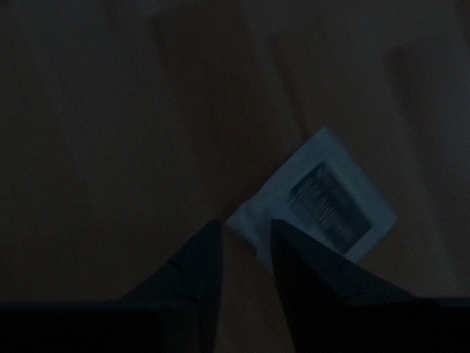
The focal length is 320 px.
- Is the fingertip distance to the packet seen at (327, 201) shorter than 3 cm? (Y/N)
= N
